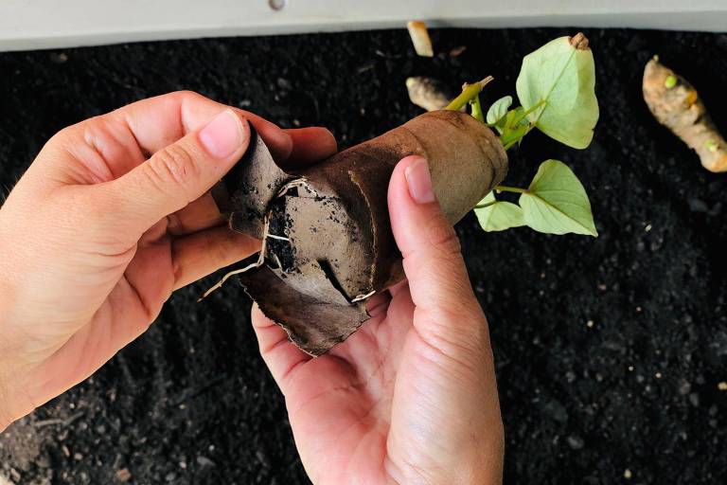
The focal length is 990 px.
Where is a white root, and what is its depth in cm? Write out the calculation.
Location: (248, 266)
Opposite edges: (198, 302), (272, 210)
Span in the image = sqrt((272 - 198)**2 + (302 - 210)**2) = 118 px
True span ~ 4.0 cm
Depth = focal length * true span / span in the image = 990 * 4.0 / 118 = 33.6 cm
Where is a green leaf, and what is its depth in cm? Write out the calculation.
Location: (560, 92)
Opposite edges: (547, 44), (576, 147)
Span in the image = sqrt((576 - 547)**2 + (147 - 44)**2) = 107 px
True span ~ 3.9 cm
Depth = focal length * true span / span in the image = 990 * 3.9 / 107 = 36.1 cm
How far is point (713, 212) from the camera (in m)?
0.476
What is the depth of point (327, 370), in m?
0.400
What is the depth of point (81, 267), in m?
0.334
